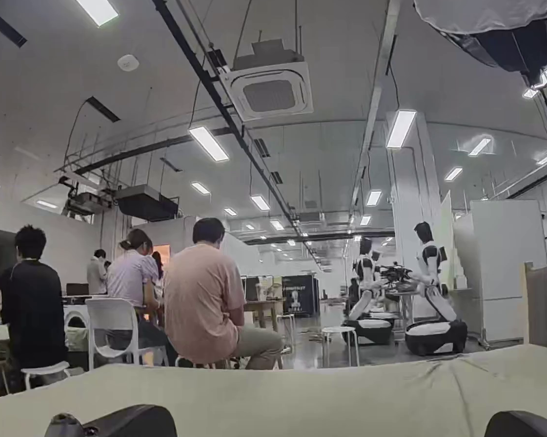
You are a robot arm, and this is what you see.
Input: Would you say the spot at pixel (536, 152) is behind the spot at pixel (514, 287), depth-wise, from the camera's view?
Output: Yes
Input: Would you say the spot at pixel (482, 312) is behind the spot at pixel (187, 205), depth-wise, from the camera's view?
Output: No
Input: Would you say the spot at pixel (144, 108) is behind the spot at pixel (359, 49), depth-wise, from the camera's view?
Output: Yes
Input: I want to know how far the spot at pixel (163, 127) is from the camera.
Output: 6.35 m
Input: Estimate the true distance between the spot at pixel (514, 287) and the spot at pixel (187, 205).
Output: 7.92 m
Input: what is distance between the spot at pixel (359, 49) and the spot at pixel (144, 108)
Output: 4.57 m
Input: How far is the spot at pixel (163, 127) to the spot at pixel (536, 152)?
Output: 10.04 m
